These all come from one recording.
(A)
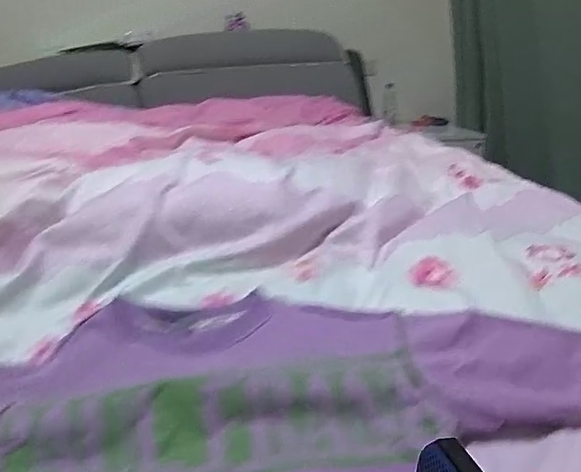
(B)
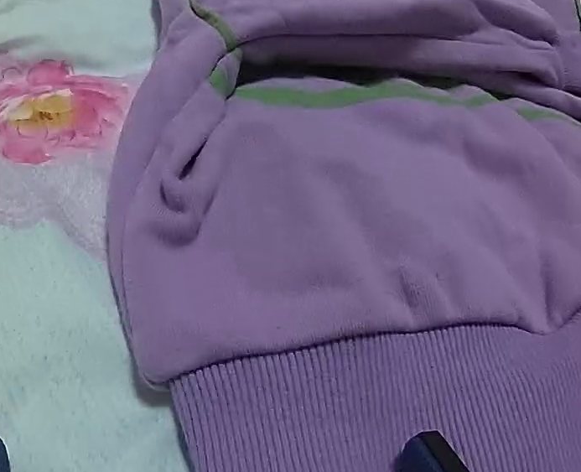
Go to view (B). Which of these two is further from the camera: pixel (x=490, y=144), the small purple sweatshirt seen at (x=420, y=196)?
pixel (x=490, y=144)
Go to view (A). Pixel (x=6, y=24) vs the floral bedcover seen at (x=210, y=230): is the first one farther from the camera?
yes
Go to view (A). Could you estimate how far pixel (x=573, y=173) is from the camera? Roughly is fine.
181 cm
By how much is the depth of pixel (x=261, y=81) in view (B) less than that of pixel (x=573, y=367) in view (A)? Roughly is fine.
22 cm
